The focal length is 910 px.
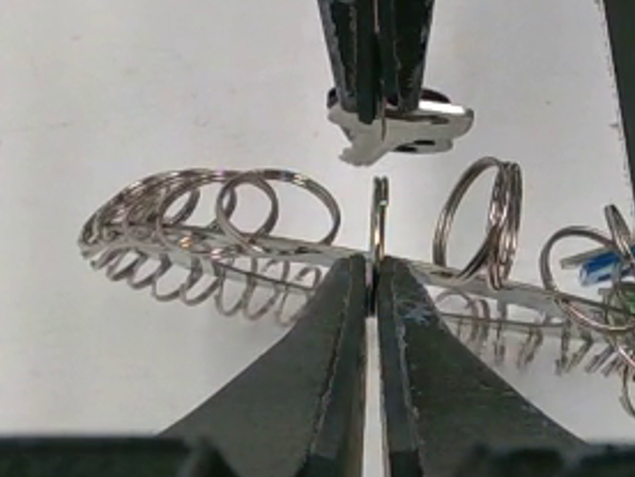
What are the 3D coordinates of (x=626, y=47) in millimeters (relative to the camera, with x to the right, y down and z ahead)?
(107, -66, 300)

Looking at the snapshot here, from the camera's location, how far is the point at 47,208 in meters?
0.332

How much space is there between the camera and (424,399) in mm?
89

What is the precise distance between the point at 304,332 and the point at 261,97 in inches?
8.65

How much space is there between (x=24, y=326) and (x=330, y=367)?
25.1 centimetres

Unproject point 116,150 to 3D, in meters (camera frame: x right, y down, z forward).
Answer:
(-0.072, -0.032, 0.330)

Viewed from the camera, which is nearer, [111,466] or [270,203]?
[111,466]

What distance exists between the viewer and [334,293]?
127mm

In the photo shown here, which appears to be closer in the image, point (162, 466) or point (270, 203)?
point (162, 466)

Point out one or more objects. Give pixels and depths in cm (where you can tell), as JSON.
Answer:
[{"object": "keyring", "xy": [219, 233]}, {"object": "small silver key", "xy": [412, 127], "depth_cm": 14.6}]

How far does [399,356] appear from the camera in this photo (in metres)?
0.101

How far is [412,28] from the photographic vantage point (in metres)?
0.124

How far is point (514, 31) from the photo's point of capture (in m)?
0.305

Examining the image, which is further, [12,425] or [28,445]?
[12,425]

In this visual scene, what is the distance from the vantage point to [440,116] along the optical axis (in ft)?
0.483

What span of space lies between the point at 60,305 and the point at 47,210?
0.035 metres

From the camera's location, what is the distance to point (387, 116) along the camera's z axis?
0.141 m
